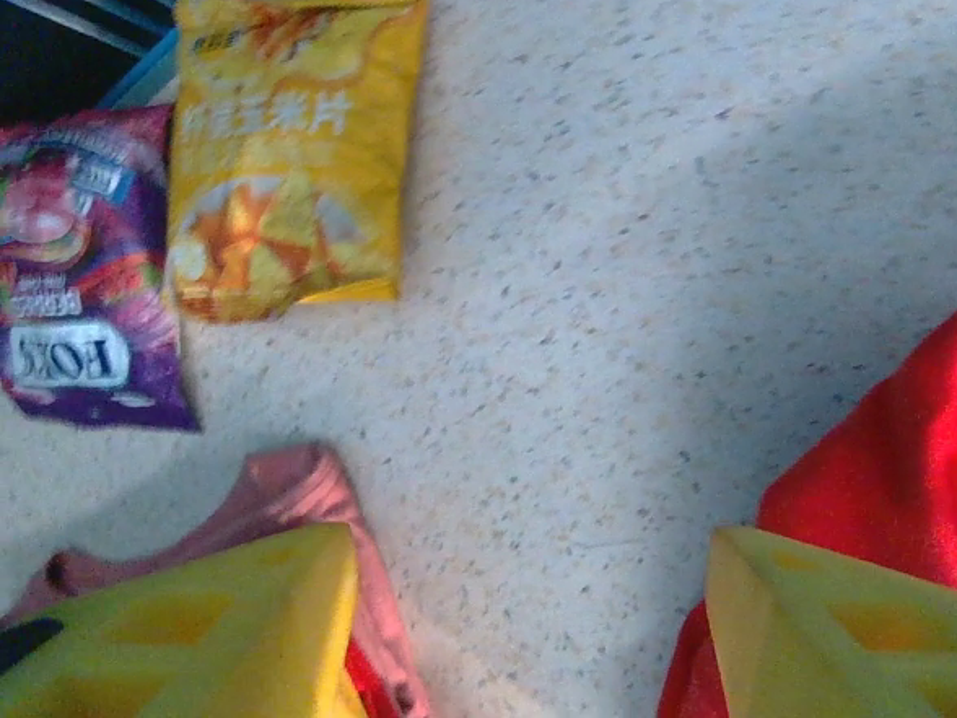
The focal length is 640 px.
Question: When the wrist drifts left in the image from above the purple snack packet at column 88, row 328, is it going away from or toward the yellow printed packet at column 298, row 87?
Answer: away from

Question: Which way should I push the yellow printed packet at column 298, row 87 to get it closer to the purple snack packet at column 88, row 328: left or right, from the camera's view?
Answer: left

